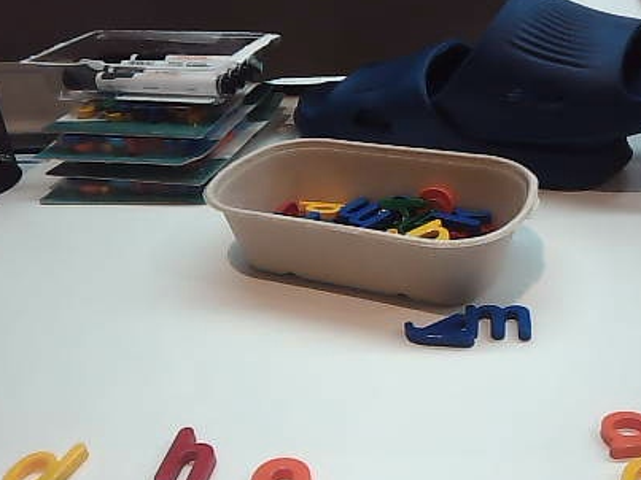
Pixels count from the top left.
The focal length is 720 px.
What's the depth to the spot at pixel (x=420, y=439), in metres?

Somewhere near 0.303 metres.

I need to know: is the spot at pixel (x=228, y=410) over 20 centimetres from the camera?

Yes.

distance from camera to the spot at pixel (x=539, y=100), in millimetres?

I'd estimate 476 millimetres.

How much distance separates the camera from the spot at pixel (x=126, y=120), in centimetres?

It's 56.8 centimetres away.

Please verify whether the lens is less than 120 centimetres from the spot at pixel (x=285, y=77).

Yes.

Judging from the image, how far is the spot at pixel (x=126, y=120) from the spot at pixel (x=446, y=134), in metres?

approx 0.242 metres

